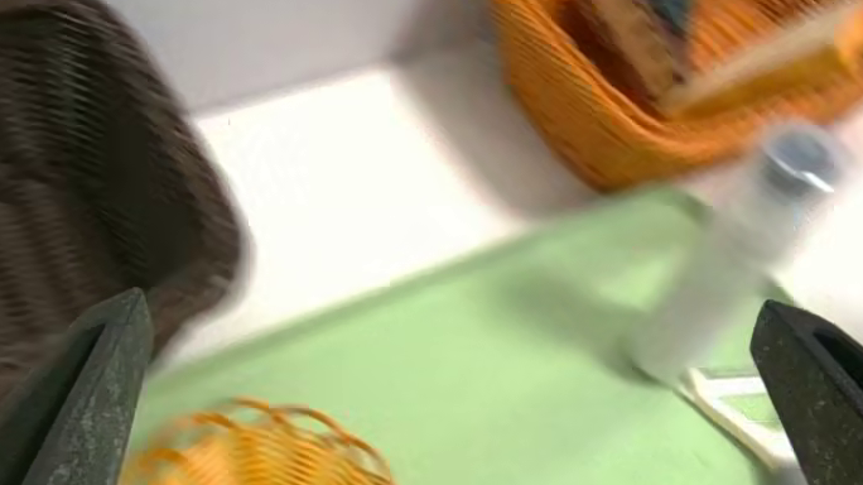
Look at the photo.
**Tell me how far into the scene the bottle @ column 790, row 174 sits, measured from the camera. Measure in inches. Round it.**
12 in

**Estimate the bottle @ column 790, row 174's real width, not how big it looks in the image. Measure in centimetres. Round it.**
3 cm

